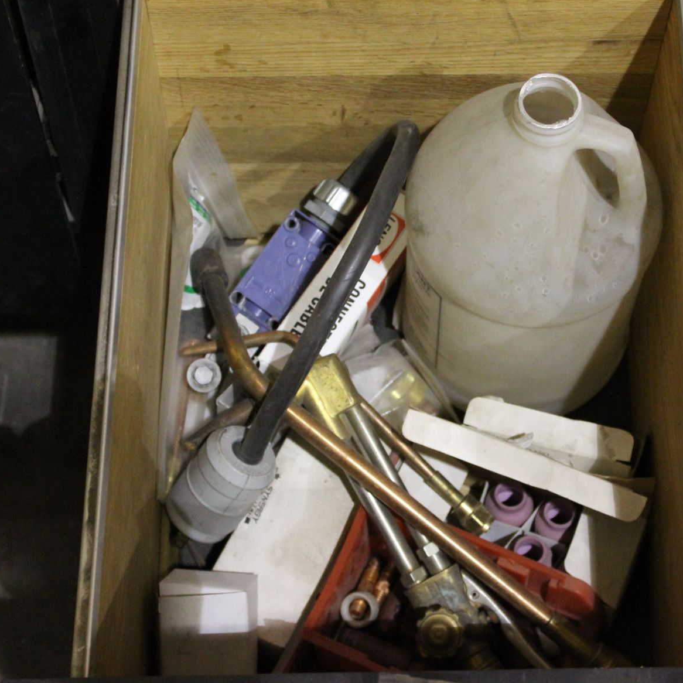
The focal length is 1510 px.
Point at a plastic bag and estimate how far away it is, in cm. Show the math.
Location: (207, 197)
Opposite edges: (198, 110), (203, 306)
Apparent size = sqrt((203 - 198)**2 + (306 - 110)**2) = 196 px
Real size ~ 14.3 cm
Distance = focal length * real size / apparent size = 1510 * 14.3 / 196 = 110.2 cm
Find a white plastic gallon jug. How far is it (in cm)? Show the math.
Location: (527, 246)
Opposite edges: (510, 401), (547, 74)
Apparent size = sqrt((547 - 510)**2 + (401 - 74)**2) = 329 px
Real size ~ 21.1 cm
Distance = focal length * real size / apparent size = 1510 * 21.1 / 329 = 96.8 cm
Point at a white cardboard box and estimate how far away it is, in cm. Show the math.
Location: (555, 472)
Opposite edges: (411, 411), (640, 539)
Apparent size = sqrt((640 - 411)**2 + (539 - 411)**2) = 262 px
Real size ~ 17.9 cm
Distance = focal length * real size / apparent size = 1510 * 17.9 / 262 = 103.2 cm
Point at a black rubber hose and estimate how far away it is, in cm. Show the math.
Location: (338, 280)
Opposite edges: (250, 461), (409, 121)
Apparent size = sqrt((409 - 250)**2 + (461 - 121)**2) = 375 px
Real size ~ 23.3 cm
Distance = focal length * real size / apparent size = 1510 * 23.3 / 375 = 93.8 cm
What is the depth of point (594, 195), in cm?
95.5
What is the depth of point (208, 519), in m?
1.001
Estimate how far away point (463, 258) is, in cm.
96.1
